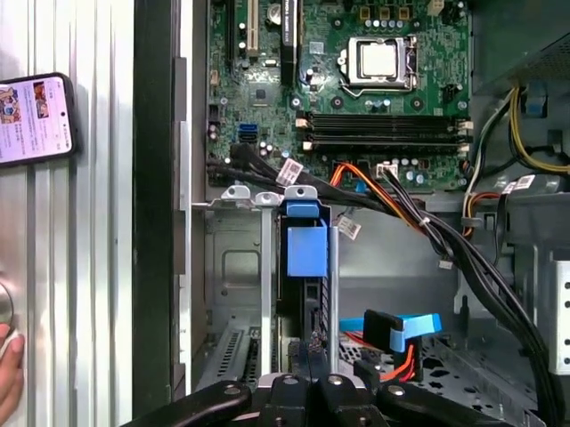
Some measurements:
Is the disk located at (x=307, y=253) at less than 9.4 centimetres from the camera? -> No
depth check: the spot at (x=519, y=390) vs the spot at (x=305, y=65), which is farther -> spot at (x=305, y=65)
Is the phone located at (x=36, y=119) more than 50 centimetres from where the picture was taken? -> No
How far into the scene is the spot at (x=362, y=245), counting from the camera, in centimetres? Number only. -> 34.5
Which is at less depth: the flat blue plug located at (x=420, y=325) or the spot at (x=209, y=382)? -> flat blue plug located at (x=420, y=325)
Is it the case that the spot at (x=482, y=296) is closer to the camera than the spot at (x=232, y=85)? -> Yes
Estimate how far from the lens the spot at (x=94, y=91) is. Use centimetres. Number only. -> 33.9
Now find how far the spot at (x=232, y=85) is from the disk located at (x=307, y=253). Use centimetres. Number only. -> 20.6
